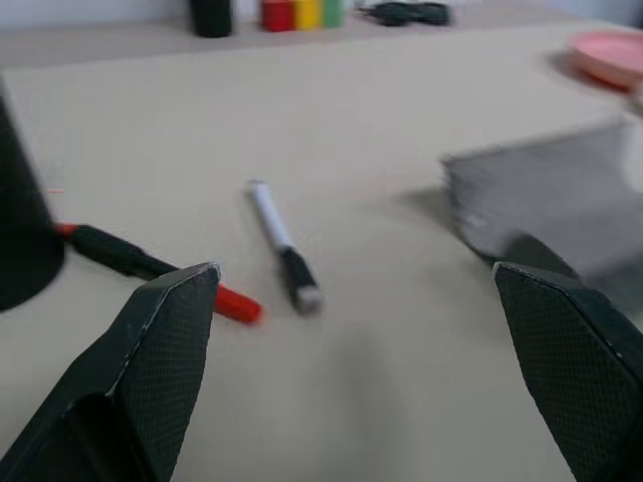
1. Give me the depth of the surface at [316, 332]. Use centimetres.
The camera is 18.2 centimetres from the surface at [316, 332].
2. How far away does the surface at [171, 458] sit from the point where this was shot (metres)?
0.069 metres from the camera.
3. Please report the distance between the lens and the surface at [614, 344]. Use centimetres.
6.2 centimetres from the camera.
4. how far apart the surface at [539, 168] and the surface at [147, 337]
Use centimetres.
About 26.5 centimetres, straight-line.
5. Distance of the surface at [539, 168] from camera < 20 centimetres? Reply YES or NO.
NO.
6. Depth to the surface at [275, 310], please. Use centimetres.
Roughly 19.1 centimetres from the viewpoint.
